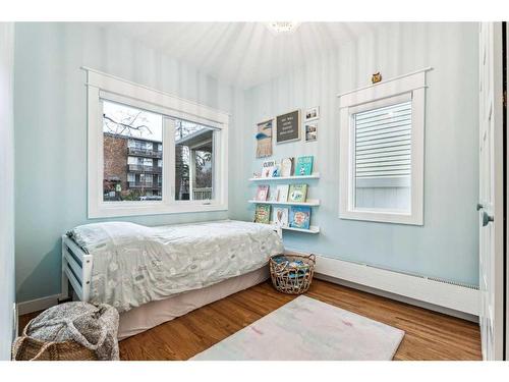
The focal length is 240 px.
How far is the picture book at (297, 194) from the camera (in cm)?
285.4
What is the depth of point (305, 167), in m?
2.785
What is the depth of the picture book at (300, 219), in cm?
282.6
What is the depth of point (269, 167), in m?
3.148
